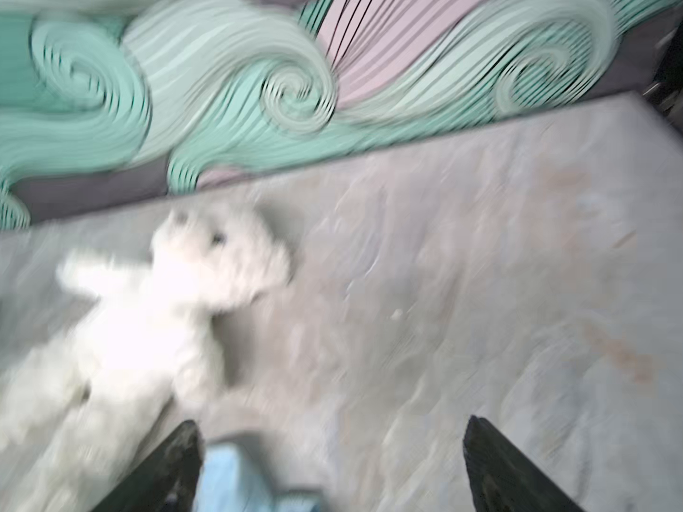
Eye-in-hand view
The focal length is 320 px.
Question: How far forward of the tool tip is the garment at pixel x=240, y=491, along the tool axis?
Answer: 3.5 inches

Question: fingertips to the bear at pixel x=160, y=309 under 7 inches?
Answer: no

Question: What planar move lines the claw up with the garment at pixel x=240, y=491, no forward motion?
Answer: 2.9 inches left and 7.5 inches down

